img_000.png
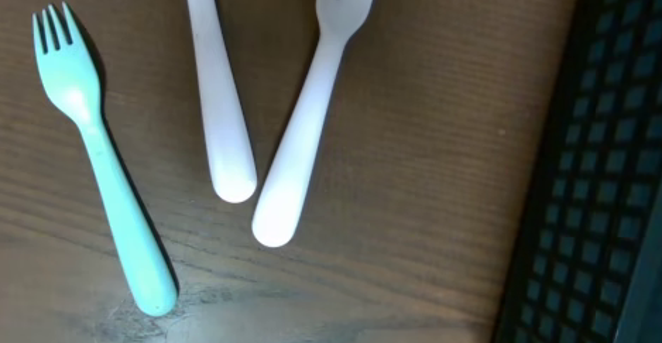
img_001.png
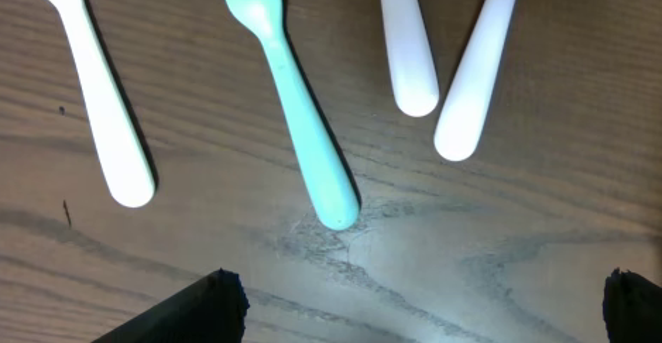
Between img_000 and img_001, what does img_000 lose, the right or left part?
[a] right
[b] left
[b] left
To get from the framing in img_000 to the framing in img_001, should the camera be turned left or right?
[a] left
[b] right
[a] left
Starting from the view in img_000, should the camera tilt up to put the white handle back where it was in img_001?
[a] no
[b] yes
[a] no
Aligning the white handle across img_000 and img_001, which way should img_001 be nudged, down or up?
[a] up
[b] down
[b] down
